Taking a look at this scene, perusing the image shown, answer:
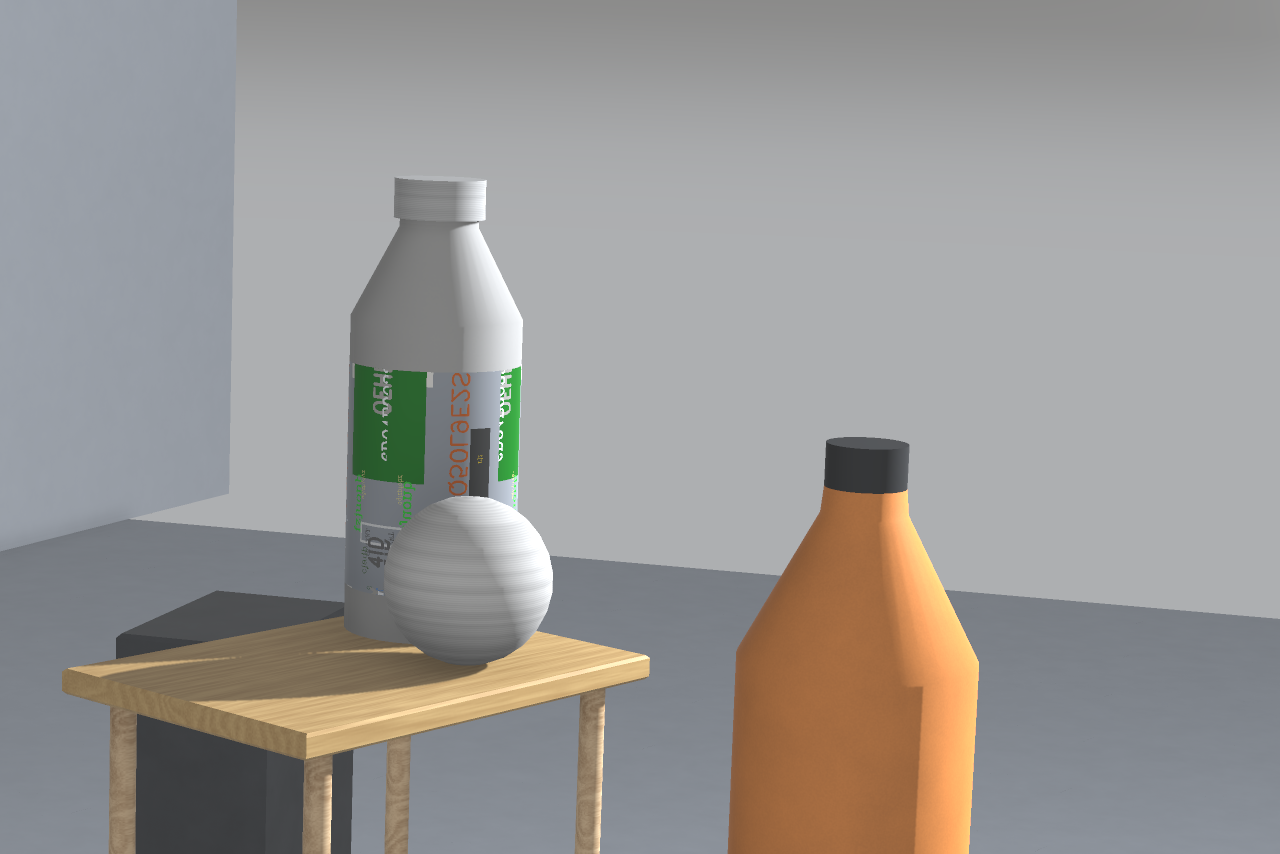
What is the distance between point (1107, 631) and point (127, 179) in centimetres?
230.2

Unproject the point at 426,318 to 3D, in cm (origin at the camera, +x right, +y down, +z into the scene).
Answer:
(-6.8, -3.5, 88.3)

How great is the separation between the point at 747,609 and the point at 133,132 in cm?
174.1

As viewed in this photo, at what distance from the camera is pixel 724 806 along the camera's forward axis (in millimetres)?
3967

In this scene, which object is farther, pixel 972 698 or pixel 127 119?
pixel 127 119

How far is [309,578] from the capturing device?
5.49 m

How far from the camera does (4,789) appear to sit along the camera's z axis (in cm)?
391.8

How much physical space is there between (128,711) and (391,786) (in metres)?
0.13

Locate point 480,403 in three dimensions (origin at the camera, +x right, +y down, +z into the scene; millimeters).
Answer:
(-52, -8, 891)

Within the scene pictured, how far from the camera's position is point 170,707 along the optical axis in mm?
815

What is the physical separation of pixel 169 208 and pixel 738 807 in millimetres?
5259

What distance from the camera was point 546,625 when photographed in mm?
5135

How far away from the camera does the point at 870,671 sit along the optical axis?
37.77 inches

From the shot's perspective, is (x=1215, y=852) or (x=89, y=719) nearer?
(x=1215, y=852)

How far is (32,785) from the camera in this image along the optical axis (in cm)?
394.3

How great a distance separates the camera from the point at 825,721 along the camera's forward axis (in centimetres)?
96.2

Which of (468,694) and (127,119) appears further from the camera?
(127,119)
